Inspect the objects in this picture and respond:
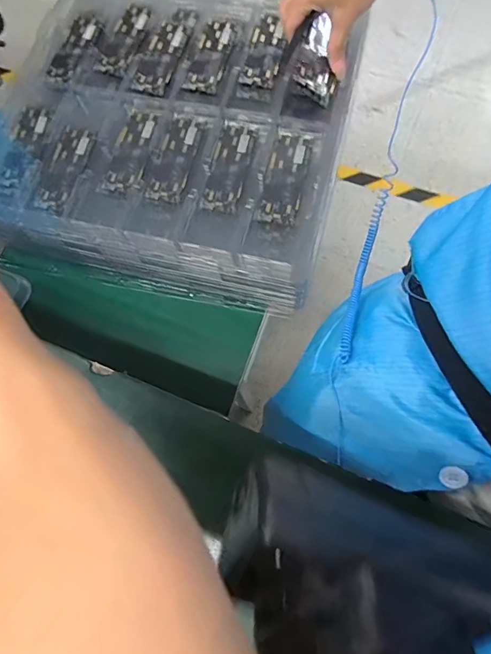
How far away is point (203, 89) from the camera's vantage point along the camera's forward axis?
0.529 meters

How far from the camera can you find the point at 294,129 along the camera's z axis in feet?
1.640

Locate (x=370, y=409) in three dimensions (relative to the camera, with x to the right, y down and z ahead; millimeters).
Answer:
(106, 70, 347)

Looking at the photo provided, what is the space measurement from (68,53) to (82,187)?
0.215 meters

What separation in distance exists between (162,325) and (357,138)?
0.873 meters

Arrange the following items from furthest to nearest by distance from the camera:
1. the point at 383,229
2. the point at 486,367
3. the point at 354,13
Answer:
the point at 383,229
the point at 354,13
the point at 486,367

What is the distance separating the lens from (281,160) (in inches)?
19.40

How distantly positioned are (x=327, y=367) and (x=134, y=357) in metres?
0.259

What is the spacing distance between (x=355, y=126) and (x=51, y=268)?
3.024 ft

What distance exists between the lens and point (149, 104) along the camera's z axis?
525 millimetres

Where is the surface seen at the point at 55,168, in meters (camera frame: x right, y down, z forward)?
(-0.238, -0.198, 0.513)

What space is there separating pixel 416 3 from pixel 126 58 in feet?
3.535

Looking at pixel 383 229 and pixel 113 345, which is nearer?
pixel 113 345

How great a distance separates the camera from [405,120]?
112.9 centimetres

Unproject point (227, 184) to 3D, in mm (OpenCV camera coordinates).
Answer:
(-22, -172, 494)

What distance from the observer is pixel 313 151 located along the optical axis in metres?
0.494

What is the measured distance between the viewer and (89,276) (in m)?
0.560

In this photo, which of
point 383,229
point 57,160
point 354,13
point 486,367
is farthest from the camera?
point 383,229

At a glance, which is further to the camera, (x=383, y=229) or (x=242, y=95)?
(x=383, y=229)

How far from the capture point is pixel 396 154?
110.8 centimetres

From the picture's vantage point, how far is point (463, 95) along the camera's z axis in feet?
3.750

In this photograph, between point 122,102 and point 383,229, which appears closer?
point 122,102

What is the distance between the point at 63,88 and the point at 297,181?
0.342 meters
